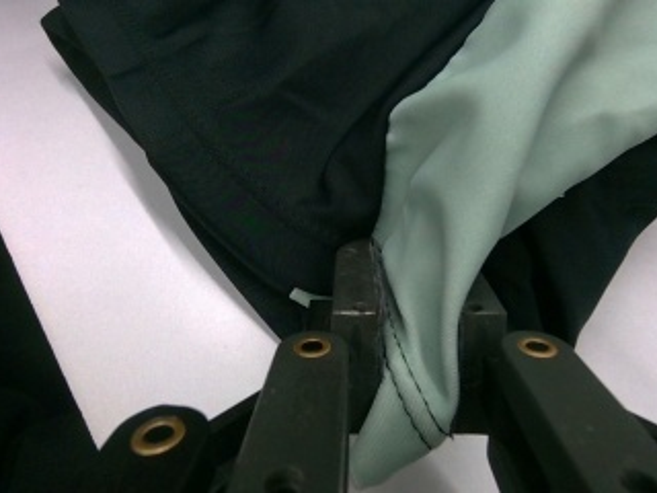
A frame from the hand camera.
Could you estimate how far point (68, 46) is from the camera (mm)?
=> 145 mm
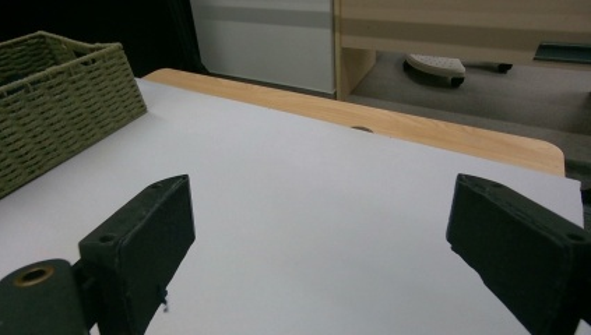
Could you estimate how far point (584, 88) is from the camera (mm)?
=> 1548 mm
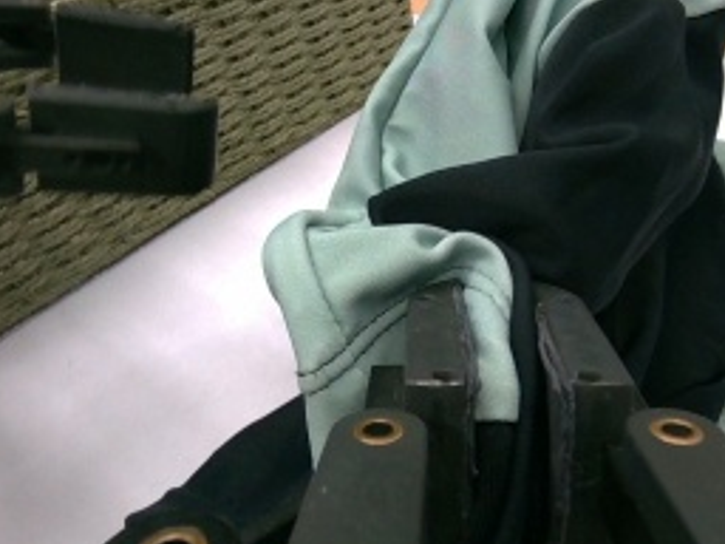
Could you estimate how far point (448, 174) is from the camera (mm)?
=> 113 mm
